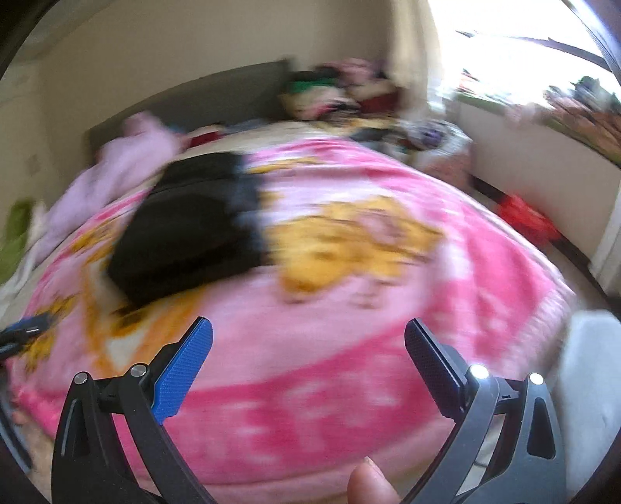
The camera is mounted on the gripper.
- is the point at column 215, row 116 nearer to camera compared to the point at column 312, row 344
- no
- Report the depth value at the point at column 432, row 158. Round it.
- 1.2 m
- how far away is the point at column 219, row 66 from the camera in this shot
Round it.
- 1.6 m
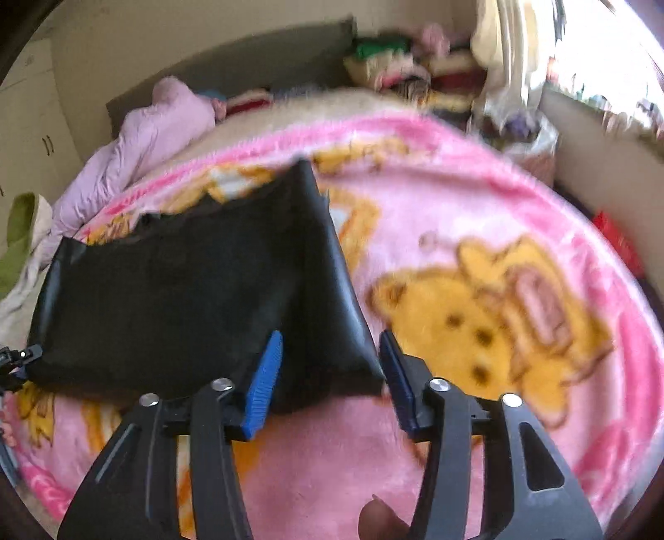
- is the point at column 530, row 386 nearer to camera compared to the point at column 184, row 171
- yes
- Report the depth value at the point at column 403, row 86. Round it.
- 1.1 m
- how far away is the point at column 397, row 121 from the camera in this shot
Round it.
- 0.6 m
